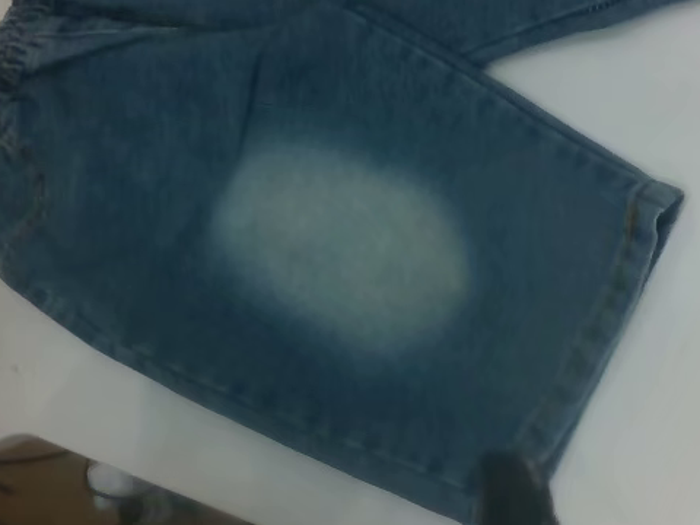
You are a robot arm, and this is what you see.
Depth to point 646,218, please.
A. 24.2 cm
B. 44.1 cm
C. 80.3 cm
B

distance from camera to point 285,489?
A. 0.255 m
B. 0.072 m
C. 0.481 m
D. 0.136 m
C

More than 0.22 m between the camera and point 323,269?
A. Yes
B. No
A

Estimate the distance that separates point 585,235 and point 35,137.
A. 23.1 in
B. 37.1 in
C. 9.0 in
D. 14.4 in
D

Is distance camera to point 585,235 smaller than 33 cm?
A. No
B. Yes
A

